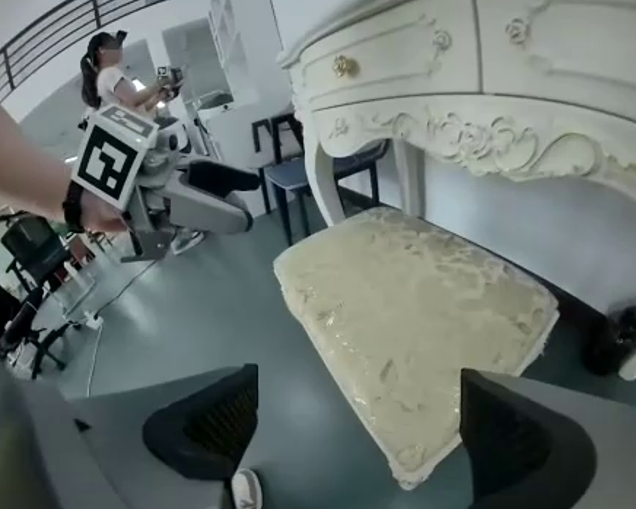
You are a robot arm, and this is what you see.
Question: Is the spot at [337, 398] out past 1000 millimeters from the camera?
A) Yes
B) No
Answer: B

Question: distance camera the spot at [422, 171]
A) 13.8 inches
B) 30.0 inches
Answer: B

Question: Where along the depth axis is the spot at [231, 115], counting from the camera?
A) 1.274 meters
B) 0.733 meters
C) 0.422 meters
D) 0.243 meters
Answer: A

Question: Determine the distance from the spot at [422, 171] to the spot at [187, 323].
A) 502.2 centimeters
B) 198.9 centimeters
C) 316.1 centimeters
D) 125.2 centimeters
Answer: D

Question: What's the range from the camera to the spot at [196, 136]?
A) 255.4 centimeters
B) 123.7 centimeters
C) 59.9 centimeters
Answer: A

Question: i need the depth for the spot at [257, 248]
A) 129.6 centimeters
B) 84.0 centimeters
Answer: A

